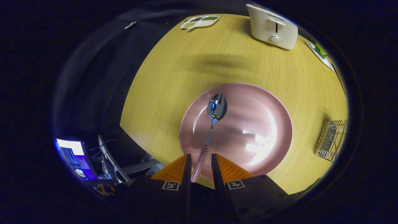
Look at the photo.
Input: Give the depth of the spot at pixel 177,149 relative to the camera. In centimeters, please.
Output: Around 22.6 cm.
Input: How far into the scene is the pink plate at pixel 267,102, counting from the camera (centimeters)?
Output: 15.6 cm.
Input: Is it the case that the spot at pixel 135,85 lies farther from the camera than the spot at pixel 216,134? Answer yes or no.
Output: Yes
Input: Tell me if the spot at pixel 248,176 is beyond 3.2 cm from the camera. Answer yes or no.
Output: Yes
